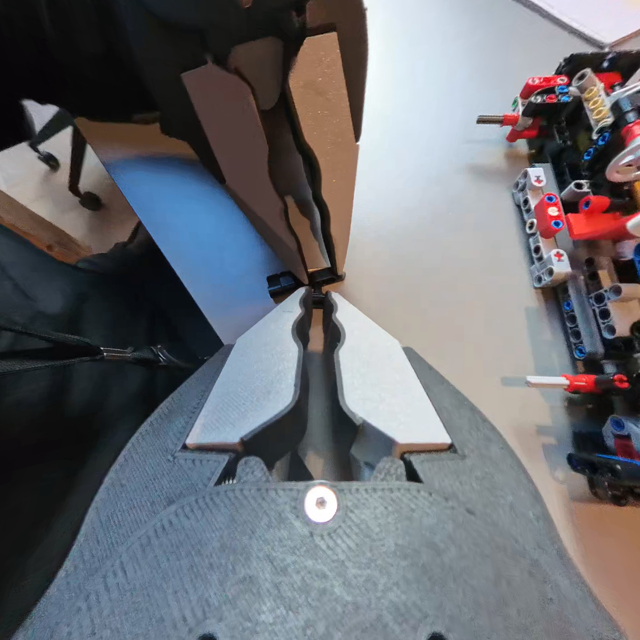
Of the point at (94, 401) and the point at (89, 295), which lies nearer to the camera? point at (94, 401)
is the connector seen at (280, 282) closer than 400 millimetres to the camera Yes
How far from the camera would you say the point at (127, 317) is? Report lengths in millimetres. 208
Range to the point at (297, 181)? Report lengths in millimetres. 189
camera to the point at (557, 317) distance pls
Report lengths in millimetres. 144
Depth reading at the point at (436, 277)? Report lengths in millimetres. 157
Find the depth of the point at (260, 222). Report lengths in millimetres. 135
